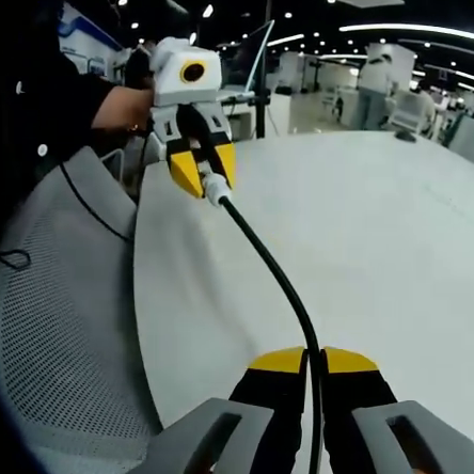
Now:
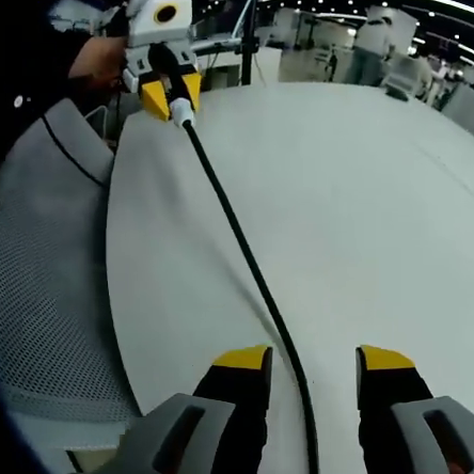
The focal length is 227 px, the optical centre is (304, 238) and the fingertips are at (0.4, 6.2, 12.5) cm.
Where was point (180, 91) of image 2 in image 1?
[214, 165]
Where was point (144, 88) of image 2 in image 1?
[173, 158]
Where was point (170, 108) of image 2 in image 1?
[203, 184]
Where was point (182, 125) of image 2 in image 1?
[218, 202]
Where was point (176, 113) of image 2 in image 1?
[210, 189]
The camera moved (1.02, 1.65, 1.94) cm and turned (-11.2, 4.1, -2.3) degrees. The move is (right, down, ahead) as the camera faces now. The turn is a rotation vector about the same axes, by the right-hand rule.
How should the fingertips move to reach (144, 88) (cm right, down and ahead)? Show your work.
In image 1: (173, 158)
Lens distortion: too large to triangulate
Depth by eye ≈ 13.6 cm
Right of the camera ≈ -15.0 cm
Down from the camera ≈ -14.1 cm
Offset = (right, down, depth) - fingertips = (-15.0, -14.1, 13.6) - (0.4, 6.2, 12.5) = (-15.4, -20.3, 1.1) cm
If I closed now, would that point be between the fingertips? no
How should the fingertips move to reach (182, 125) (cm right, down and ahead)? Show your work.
In image 1: (218, 202)
Lens distortion: too large to triangulate
Depth by eye ≈ 15.5 cm
Right of the camera ≈ -10.4 cm
Down from the camera ≈ -9.6 cm
Offset = (right, down, depth) - fingertips = (-10.4, -9.6, 15.5) - (0.4, 6.2, 12.5) = (-10.8, -15.8, 3.0) cm
If I closed now, would that point be between the fingertips? no
